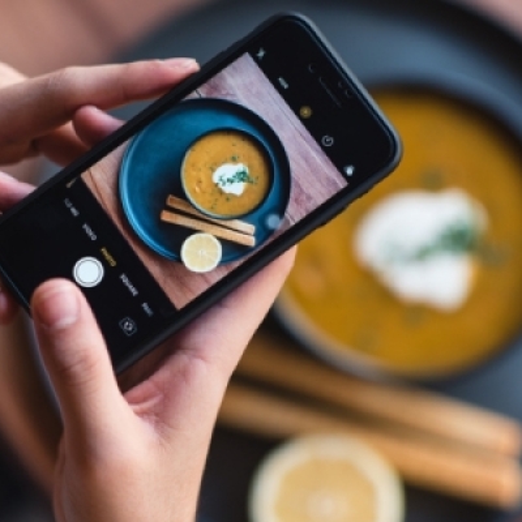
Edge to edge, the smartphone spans 6.8 centimeters.
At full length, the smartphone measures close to 14.0 centimeters.
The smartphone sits 48.1 centimeters from the camera.
